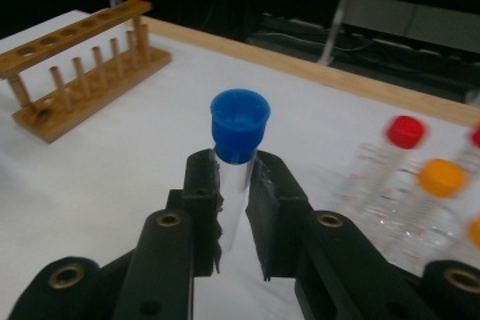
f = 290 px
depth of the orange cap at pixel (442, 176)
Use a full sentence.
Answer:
The image puts the orange cap at pixel (442, 176) at a depth of 156 mm.
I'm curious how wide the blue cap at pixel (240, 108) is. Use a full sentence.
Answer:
Edge to edge, the blue cap at pixel (240, 108) spans 12 mm.
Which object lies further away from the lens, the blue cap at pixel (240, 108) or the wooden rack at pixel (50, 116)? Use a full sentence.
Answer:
Measured from the camera, the farther of the blue cap at pixel (240, 108) and the wooden rack at pixel (50, 116) is the wooden rack.
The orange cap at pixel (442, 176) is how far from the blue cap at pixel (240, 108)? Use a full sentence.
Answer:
Taking depth into account, the blue cap at pixel (240, 108) and the orange cap at pixel (442, 176) are 150 mm apart.
